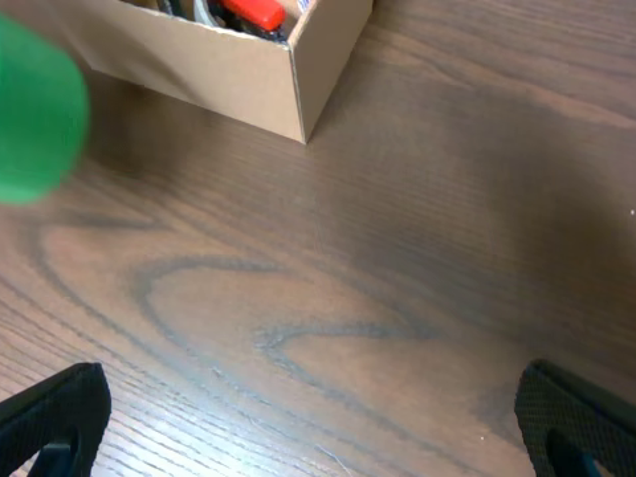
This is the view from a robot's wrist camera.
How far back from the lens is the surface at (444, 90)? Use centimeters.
~32.3 cm
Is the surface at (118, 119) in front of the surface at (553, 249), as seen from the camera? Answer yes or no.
no
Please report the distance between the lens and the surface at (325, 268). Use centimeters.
~28.5 cm
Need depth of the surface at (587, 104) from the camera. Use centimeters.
~31.5 cm
